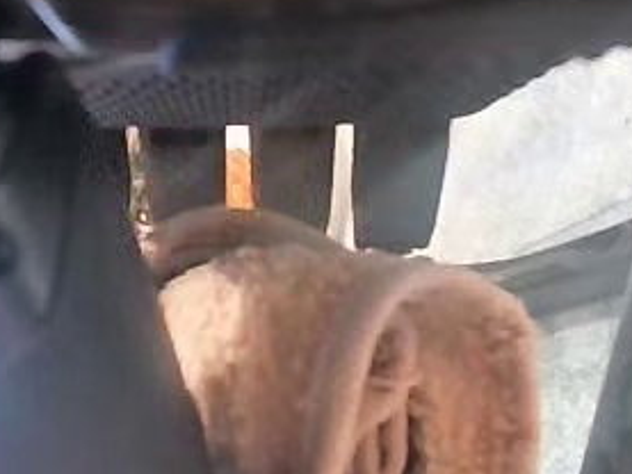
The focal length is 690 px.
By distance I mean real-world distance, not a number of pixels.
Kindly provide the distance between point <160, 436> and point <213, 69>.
~4.1 centimeters.
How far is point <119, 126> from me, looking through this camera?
~7.0 centimeters.
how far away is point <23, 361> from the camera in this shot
~6.1 centimeters.
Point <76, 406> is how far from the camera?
~6.6 centimeters.
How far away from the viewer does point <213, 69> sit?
~6.3 centimeters.
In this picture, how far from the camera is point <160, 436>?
~7.6 centimeters.
